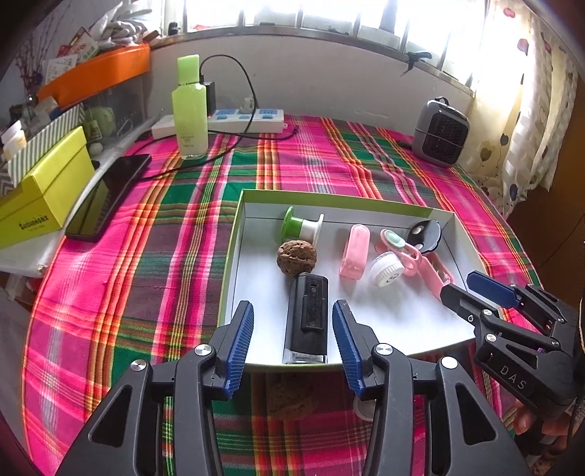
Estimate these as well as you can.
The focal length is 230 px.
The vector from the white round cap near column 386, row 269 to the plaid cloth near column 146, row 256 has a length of twenty-one centimetres.
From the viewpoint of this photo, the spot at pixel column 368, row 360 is seven centimetres away.
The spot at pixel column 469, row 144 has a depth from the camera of fifty-one centimetres.
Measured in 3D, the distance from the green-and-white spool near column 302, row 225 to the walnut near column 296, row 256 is three centimetres.
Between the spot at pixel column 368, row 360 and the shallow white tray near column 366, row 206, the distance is seventeen centimetres.
